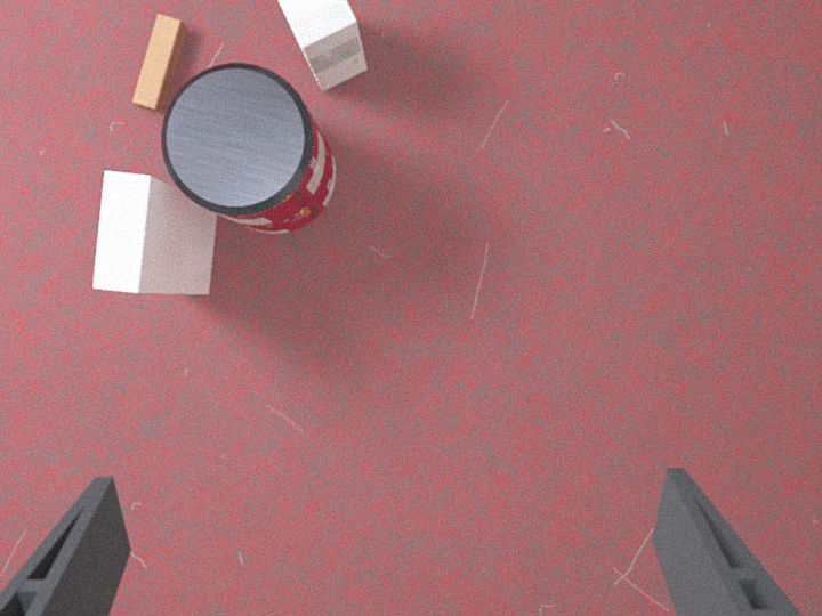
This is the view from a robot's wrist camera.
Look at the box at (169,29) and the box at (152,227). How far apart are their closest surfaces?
5.7 cm
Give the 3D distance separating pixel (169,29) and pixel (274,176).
16.2 cm
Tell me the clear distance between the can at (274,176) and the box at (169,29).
4.2 cm
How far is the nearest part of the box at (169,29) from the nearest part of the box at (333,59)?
6.7 cm
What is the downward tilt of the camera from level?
89 degrees
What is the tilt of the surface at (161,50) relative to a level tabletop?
0 degrees
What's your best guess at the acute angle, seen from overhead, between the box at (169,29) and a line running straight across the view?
74 degrees
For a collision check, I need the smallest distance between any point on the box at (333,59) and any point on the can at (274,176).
2.1 cm
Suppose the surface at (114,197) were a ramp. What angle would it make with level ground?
0 degrees
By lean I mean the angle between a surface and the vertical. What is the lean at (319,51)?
0 degrees
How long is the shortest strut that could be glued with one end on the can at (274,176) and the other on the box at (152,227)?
0.5 cm
